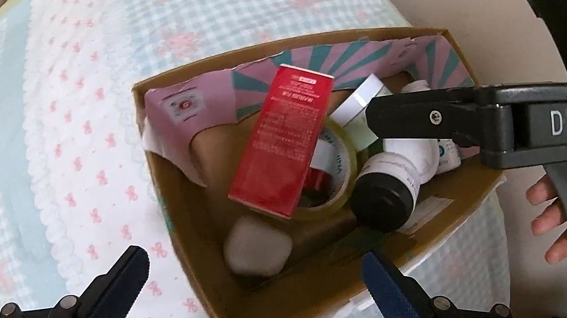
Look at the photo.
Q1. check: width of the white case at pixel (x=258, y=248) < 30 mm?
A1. no

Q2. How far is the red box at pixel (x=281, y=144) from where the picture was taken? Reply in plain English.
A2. Looks like 144 mm.

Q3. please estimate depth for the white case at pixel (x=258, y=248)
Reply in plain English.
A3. 185 mm, roughly.

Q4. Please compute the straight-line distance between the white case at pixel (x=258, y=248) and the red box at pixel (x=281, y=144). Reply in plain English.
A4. I'd say 84 mm.

